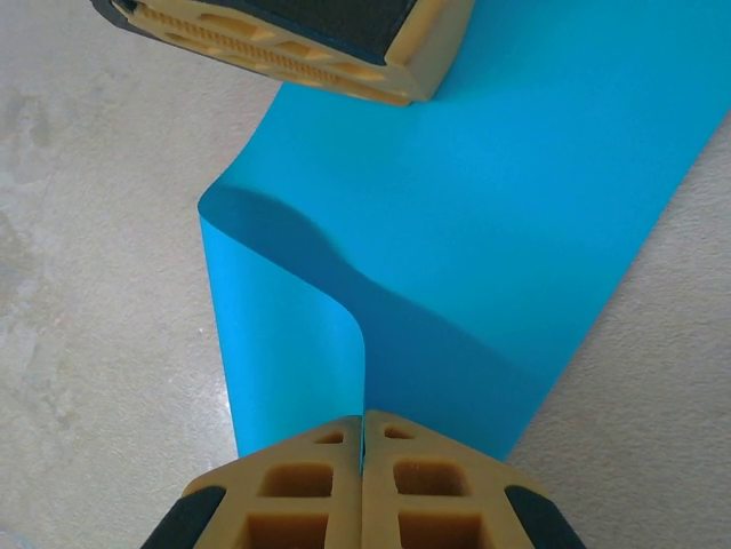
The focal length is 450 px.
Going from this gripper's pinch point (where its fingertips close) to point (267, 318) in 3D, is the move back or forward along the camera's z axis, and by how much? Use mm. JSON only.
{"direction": "forward", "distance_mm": 19}

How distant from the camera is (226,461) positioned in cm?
11.9

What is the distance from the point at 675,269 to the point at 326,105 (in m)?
0.088

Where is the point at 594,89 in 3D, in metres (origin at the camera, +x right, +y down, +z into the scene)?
(0.049, -0.038, 0.094)

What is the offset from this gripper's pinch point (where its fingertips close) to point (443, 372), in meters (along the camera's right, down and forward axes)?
(0.017, -0.012, 0.005)

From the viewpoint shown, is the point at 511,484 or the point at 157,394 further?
the point at 157,394

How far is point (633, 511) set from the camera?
0.086m

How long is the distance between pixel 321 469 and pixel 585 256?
0.217 ft

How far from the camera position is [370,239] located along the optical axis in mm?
108

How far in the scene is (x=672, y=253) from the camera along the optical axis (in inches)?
3.48

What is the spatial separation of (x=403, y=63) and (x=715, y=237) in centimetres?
6.9

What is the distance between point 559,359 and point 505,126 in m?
0.052

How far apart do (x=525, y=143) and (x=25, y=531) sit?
185mm

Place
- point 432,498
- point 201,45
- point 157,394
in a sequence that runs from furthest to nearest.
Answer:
point 157,394 → point 201,45 → point 432,498

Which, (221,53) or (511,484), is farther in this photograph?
(221,53)

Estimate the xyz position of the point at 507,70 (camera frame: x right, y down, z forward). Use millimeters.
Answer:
(33, -45, 100)

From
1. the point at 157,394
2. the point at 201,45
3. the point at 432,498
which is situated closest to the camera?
the point at 432,498

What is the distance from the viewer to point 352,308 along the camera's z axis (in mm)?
109

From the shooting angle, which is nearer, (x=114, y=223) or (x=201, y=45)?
(x=201, y=45)

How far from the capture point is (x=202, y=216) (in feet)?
0.407

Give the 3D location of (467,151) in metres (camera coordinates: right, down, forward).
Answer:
(0.024, -0.027, 0.102)

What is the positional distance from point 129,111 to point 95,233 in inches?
1.63

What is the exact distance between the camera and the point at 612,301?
0.300 feet

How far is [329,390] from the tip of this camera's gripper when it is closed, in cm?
1.7

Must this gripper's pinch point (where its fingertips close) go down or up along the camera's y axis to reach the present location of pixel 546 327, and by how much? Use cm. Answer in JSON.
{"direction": "up", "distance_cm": 2.2}

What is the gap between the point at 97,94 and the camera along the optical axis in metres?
0.152

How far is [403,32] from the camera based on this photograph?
6.7 cm
